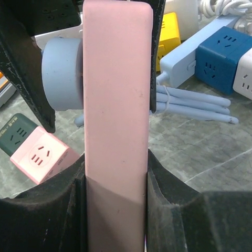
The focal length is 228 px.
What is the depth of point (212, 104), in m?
0.236
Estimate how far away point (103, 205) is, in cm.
9.9
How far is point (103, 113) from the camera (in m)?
0.092
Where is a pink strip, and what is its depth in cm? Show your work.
Location: (115, 105)
Edges: (84, 126), (148, 126)
Apparent size = 148 - 84 = 64 px
Physical size: about 2.6 cm
Distance = focal length * physical size / apparent size = 228 * 2.6 / 64 = 9.3 cm
